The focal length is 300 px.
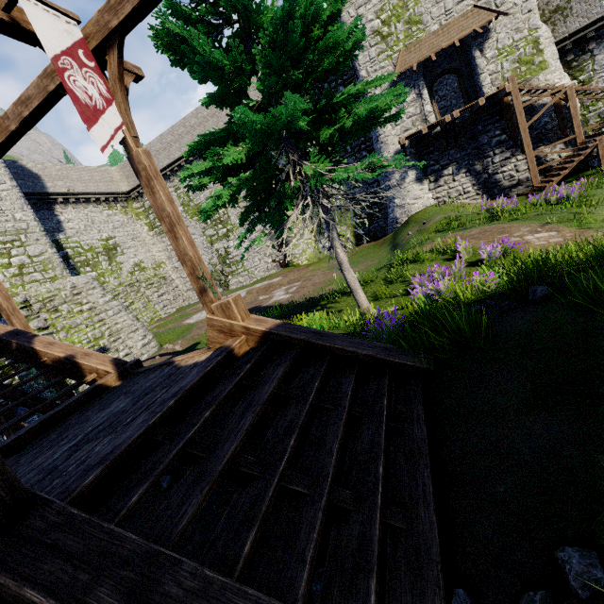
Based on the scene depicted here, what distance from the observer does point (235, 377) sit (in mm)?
3412

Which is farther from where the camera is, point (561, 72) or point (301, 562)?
point (561, 72)

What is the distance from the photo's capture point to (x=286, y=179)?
7824mm

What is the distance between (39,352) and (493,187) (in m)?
23.9

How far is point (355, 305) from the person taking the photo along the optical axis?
10.0m

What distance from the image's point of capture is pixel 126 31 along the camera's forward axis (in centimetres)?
486

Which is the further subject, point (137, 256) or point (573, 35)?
point (137, 256)

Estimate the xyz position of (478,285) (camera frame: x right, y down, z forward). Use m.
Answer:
(3.29, -0.31, 5.64)

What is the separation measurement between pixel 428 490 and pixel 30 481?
3495mm

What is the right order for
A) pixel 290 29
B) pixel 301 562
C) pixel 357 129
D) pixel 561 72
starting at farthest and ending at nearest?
pixel 561 72
pixel 357 129
pixel 290 29
pixel 301 562

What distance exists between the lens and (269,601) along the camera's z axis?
1.49m

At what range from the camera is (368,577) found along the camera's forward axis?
1.77 meters

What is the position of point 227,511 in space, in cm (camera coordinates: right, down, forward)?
(-53, 151, 217)

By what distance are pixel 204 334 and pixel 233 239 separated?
15796mm

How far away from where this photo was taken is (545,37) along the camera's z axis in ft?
57.0

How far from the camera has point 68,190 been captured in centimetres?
2584

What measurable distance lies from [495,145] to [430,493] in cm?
2324

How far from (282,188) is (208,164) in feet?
6.85

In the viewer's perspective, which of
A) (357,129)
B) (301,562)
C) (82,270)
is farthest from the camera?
(82,270)

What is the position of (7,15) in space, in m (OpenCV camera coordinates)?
(-3.89, -3.78, 3.98)

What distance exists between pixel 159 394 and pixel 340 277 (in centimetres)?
1594

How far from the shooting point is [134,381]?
4.80 meters

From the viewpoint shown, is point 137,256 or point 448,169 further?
point 137,256
